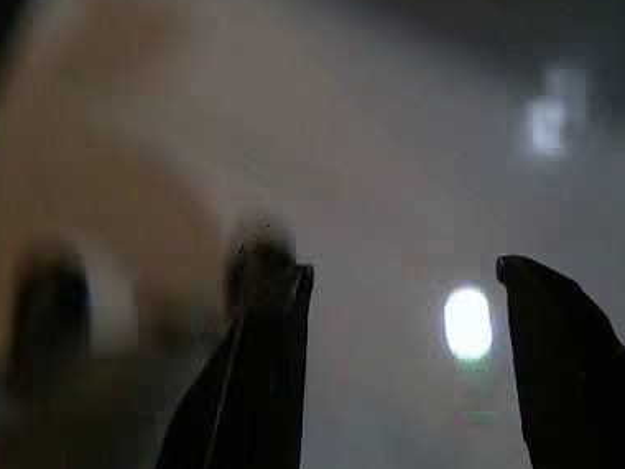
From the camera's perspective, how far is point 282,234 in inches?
25.67

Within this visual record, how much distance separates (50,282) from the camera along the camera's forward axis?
2.160ft

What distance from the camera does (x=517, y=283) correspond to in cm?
10.5

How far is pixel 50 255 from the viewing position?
0.662 m

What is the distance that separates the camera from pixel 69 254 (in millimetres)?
661

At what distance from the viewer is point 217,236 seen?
655mm

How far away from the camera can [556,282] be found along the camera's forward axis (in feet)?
0.315
